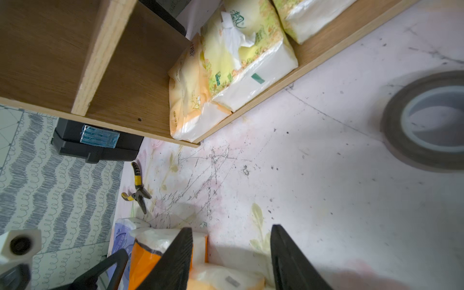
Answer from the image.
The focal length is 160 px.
<question>Is the cream-and-orange plastic-wrapped tissue pack at (250, 57) the wrong answer to 'which is more to the left in this image, the cream-and-orange plastic-wrapped tissue pack at (250, 57) or the grey tape roll?'
[1] no
[2] yes</question>
<answer>1</answer>
<question>In an unmirrored copy of the camera image, which side of the cream-and-orange plastic-wrapped tissue pack at (250, 57) would the grey tape roll appear on: left or right?
[1] left
[2] right</question>
<answer>2</answer>
<question>If an ultrasonic sensor beside the lens pinged both, which echo would return first: the grey tape roll or the orange-cream pack at (153, 240)?
[1] the orange-cream pack
[2] the grey tape roll</question>
<answer>2</answer>
<question>If the camera rolled a half turn around its lens axis, which side of the image would the orange-cream pack at (153, 240) be on, right or left?
[1] right
[2] left</question>
<answer>1</answer>
<question>Suppose you skip the grey tape roll except when it is farther from the camera than the orange-cream pack at (153, 240). Do you skip the grey tape roll?
[1] yes
[2] no</question>
<answer>1</answer>
<question>If a hook dragged the orange-cream pack at (153, 240) horizontally until it lined up with the picture's centre, would it move right or left?
[1] right
[2] left</question>
<answer>1</answer>
